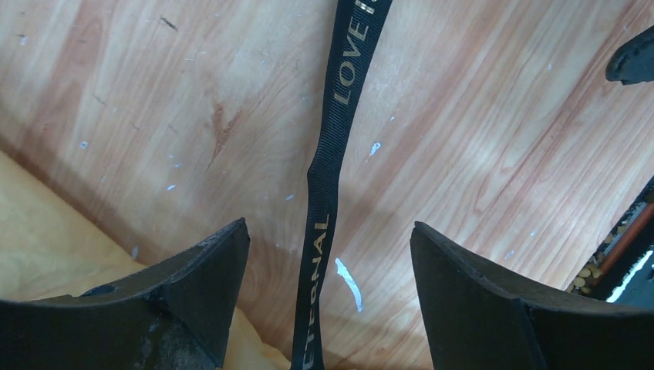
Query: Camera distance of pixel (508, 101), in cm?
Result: roughly 15.8 cm
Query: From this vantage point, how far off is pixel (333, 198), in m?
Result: roughly 0.151 m
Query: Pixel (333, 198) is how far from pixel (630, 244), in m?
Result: roughly 0.177 m
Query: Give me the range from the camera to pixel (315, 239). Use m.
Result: roughly 0.136 m
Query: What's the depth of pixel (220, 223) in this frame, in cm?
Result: roughly 15.8 cm
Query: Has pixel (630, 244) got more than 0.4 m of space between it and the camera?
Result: no
